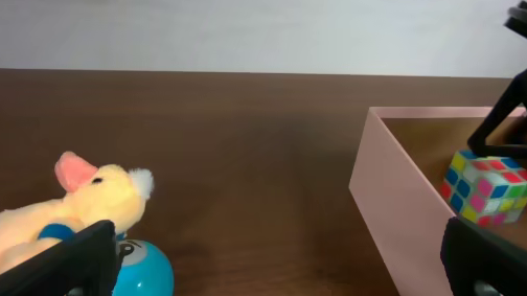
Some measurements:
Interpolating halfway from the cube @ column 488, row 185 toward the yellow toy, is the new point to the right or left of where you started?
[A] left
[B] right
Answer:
[A] left
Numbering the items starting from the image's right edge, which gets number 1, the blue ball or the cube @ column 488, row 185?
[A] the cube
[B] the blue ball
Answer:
[A] the cube
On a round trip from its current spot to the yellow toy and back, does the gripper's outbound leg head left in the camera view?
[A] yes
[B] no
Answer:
[A] yes
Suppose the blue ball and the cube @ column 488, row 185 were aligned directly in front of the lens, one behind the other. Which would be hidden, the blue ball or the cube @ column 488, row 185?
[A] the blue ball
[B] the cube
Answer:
[B] the cube
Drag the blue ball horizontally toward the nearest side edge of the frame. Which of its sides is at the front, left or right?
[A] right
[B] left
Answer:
[B] left
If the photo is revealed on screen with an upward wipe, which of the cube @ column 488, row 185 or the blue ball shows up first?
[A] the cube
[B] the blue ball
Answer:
[B] the blue ball
